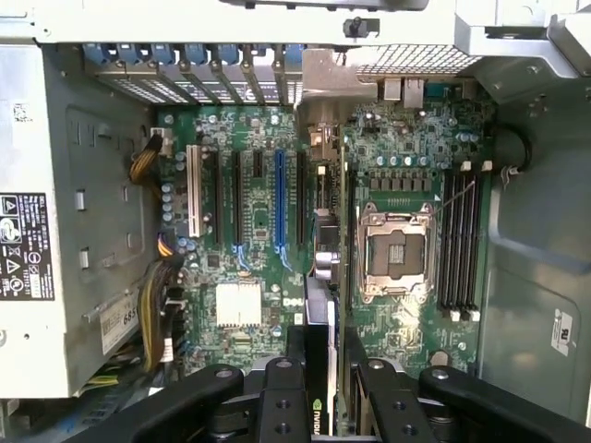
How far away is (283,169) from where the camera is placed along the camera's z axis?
1.139 feet

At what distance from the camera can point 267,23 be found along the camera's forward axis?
0.190m

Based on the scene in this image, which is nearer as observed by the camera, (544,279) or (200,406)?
(200,406)

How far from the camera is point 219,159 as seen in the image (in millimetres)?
344

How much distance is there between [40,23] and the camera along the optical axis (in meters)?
0.189

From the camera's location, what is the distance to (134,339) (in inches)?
12.70

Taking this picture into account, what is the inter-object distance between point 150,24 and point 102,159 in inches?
4.35

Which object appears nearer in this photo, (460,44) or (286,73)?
(460,44)

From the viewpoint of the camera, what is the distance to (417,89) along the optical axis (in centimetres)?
31.3

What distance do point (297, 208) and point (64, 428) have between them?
0.853ft

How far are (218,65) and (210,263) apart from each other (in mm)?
195

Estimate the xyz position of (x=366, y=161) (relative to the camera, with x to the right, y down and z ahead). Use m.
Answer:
(0.067, -0.061, 0.349)

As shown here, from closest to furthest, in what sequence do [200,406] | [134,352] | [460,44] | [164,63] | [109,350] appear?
[200,406] < [460,44] < [164,63] < [109,350] < [134,352]

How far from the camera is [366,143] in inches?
13.65

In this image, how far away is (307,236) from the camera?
0.357m

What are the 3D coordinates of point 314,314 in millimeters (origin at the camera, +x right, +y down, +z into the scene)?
(7, 35, 145)

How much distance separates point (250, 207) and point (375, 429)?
0.285 m

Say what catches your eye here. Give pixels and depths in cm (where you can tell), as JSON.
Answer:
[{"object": "card", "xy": [323, 267]}, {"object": "green motherboard", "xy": [405, 158], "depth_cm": 34.4}, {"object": "empty processor socket", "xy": [396, 252], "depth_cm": 36.1}]
